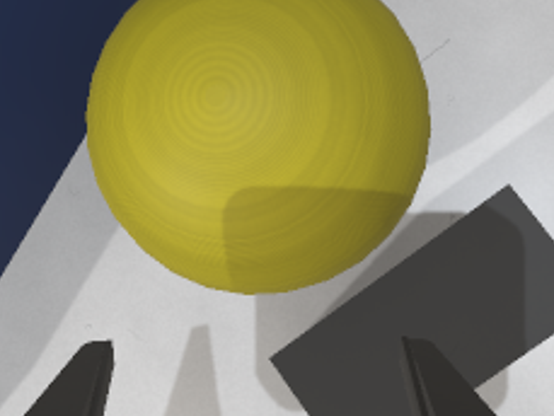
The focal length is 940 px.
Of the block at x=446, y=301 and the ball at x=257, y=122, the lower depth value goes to the ball.
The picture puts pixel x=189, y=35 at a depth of 15.6 centimeters.
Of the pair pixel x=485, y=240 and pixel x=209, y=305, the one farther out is pixel x=209, y=305.
